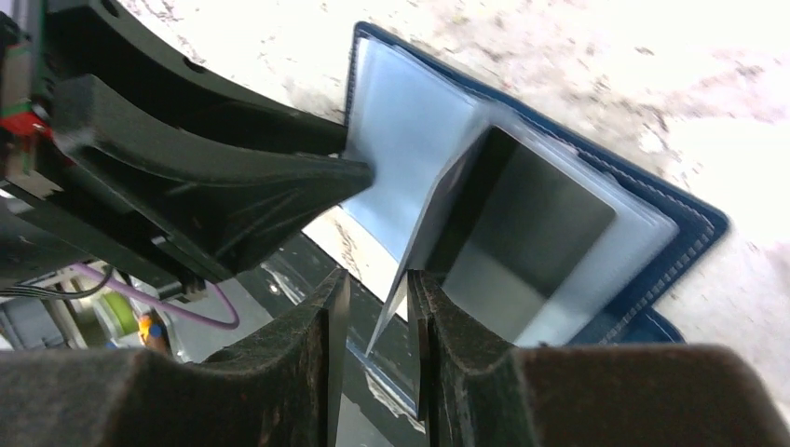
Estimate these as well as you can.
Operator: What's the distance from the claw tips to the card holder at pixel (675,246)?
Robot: 99mm.
